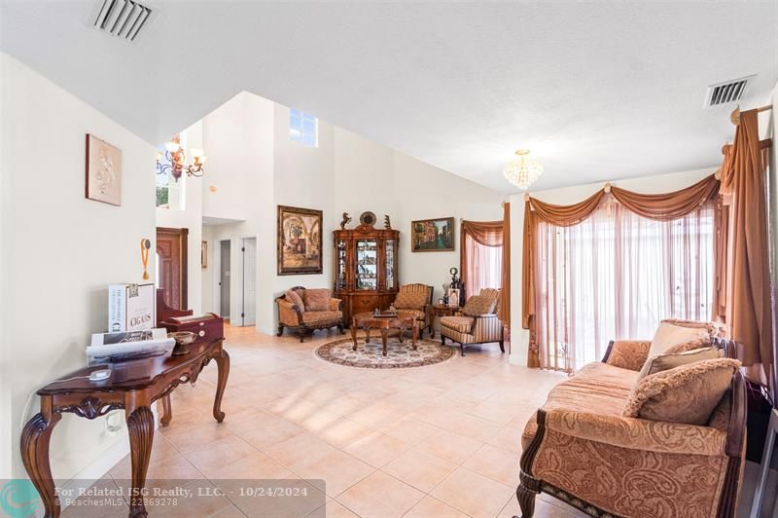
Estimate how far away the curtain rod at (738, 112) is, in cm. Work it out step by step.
Edge pixels: (731, 122), (771, 105)
True size ≈ 27.3 cm
Size in the image = √((771 - 731)² + (122 - 105)²) = 43 px
Focal length ≈ 340 px
Distance from the camera = focal length × true size / size in the image = 340 × 27.3 / 43 = 215.9 cm
